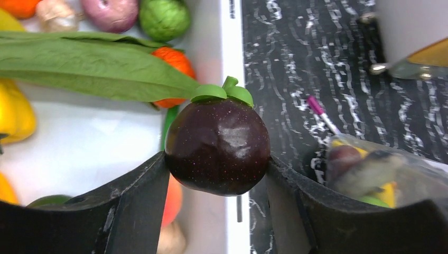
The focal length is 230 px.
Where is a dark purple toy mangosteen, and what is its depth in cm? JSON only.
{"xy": [217, 145], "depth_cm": 11.2}
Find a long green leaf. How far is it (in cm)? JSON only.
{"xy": [90, 69], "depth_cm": 25.6}
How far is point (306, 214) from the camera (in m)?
0.07
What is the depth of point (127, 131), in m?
0.32
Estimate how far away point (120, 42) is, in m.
0.29
